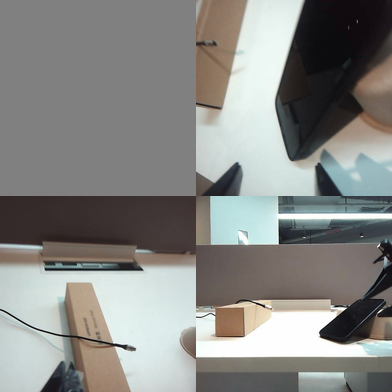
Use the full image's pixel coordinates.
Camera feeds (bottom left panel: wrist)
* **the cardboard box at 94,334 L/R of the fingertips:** Right.
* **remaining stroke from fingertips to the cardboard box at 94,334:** 21 cm.
